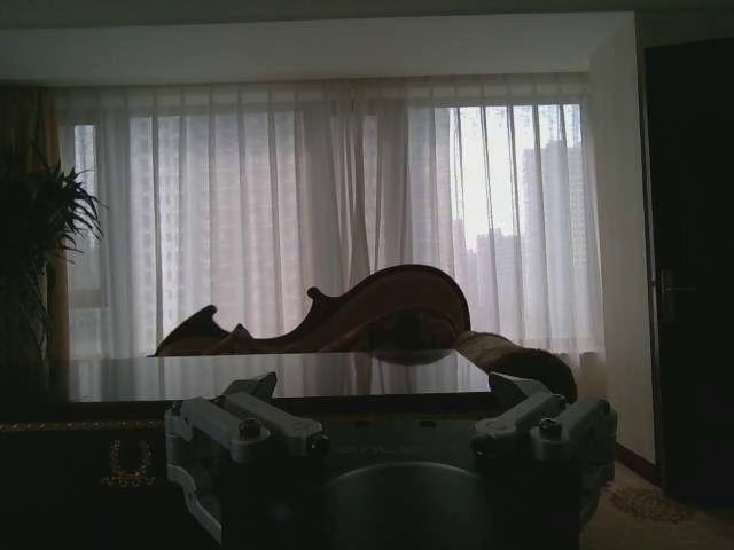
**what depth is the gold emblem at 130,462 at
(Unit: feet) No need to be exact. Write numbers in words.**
two feet

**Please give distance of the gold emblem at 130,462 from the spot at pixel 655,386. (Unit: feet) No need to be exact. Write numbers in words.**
seven feet

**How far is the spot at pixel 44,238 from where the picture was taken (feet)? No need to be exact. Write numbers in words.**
seven feet

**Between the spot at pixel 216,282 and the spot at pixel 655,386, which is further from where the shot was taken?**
the spot at pixel 216,282

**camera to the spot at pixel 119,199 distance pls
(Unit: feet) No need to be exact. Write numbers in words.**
ten feet

